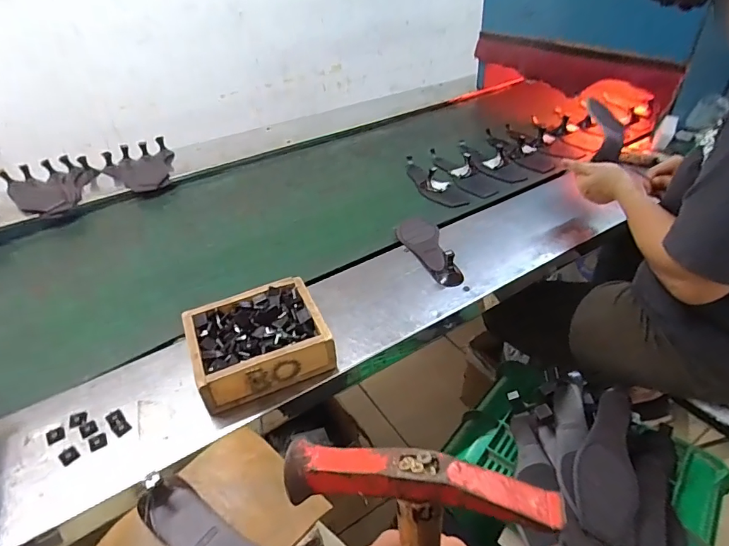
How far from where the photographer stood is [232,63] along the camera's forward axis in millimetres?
2002

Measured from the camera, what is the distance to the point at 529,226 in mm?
926

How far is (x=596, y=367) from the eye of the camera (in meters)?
0.866

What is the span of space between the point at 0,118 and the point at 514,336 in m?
1.924

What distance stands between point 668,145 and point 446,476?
1243 millimetres

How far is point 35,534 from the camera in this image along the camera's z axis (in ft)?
1.603

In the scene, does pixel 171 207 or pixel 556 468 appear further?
pixel 171 207

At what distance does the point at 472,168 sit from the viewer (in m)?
1.122

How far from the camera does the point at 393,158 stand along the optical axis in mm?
1208

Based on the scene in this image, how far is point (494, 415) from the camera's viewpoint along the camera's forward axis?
826 mm

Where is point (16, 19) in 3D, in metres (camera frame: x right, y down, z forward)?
(-1.214, -0.887, 1.583)

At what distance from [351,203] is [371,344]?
0.445 meters

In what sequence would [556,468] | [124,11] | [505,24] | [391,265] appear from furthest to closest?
[124,11] → [505,24] → [391,265] → [556,468]

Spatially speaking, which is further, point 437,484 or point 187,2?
point 187,2

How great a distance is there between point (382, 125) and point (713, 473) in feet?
3.896

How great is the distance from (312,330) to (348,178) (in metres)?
0.577

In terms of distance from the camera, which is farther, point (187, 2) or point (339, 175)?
point (187, 2)

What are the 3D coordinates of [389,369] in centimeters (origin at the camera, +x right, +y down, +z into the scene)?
(9.7, 36.9, 174.4)

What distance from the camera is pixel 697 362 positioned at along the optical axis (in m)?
0.730

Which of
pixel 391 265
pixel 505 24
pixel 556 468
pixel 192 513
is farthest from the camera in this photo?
pixel 505 24

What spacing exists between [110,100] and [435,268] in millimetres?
1674

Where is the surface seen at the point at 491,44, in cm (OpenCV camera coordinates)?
(42.7, -76.7, 152.0)

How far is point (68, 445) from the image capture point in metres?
0.561
